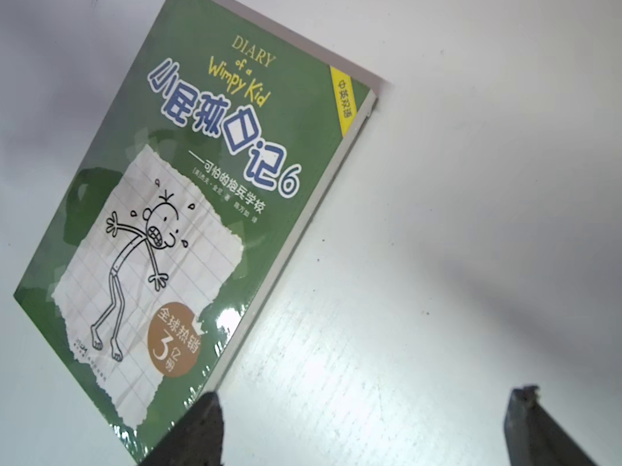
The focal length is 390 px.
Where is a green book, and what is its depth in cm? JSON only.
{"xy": [232, 123], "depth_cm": 21.0}
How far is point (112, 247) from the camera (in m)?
0.229
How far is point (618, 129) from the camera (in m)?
0.154
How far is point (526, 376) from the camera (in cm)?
15.3
